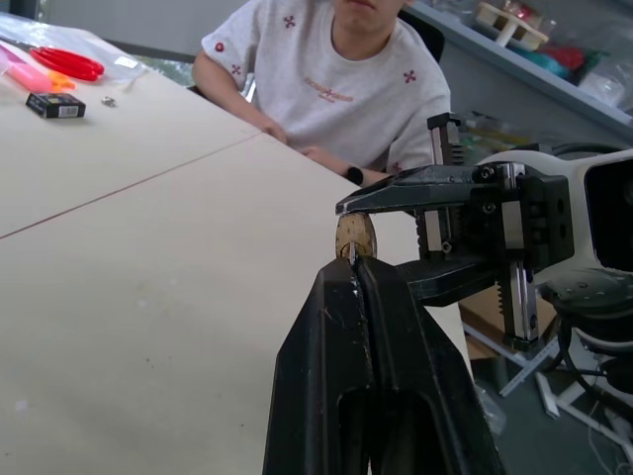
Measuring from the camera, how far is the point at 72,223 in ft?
0.903

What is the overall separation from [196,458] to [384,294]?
0.168m

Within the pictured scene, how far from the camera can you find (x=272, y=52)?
2.614 ft

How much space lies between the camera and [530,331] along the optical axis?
14.2cm

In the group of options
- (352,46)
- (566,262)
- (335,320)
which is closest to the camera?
(335,320)

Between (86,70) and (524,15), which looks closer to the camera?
(86,70)

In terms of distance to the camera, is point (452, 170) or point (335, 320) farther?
point (452, 170)

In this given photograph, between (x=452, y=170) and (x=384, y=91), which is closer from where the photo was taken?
(x=452, y=170)

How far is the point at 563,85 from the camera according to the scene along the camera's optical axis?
124.2 centimetres

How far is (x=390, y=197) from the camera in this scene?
12.5 cm

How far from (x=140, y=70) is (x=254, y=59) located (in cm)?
30.3

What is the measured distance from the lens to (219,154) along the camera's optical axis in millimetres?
491

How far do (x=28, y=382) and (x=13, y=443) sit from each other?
0.093 ft

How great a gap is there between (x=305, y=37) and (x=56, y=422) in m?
0.782

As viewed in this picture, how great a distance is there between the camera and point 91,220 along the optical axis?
28.8 centimetres

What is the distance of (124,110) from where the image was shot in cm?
46.6

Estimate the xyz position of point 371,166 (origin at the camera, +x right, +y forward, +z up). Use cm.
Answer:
(11.8, 83.8, 15.8)

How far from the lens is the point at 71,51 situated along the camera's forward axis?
49.3 cm

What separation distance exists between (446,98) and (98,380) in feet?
2.589

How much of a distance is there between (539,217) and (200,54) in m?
0.878

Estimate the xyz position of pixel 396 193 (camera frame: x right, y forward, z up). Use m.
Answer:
(0.026, 0.127, 0.015)

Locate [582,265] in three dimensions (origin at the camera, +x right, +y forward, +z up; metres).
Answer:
(0.101, 0.147, -0.010)

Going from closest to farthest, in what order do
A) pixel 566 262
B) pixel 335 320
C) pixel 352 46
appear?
pixel 335 320 < pixel 566 262 < pixel 352 46
